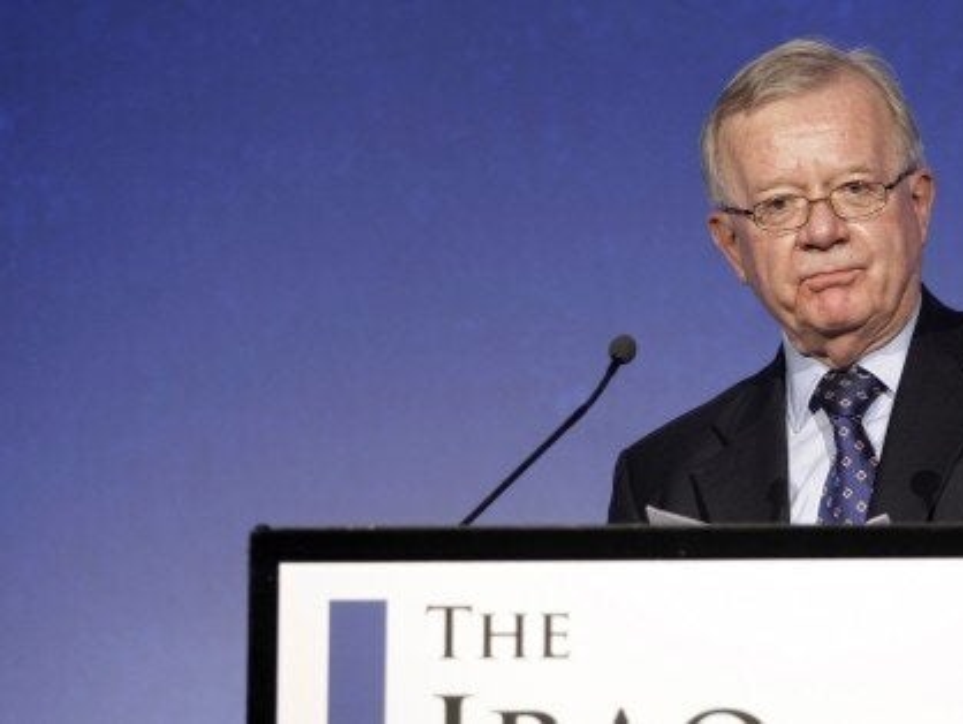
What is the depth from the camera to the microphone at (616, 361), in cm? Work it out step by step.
Opposite edges: (631, 335), (471, 525)
Physical size parallel to the image plane ≈ 18.6 cm
Size in the image = √((631 - 471)² + (525 - 335)²) = 248 px
Focal length ≈ 7450 px
Depth = focal length × physical size / size in the image = 7450 × 18.6 / 248 = 558.8 cm
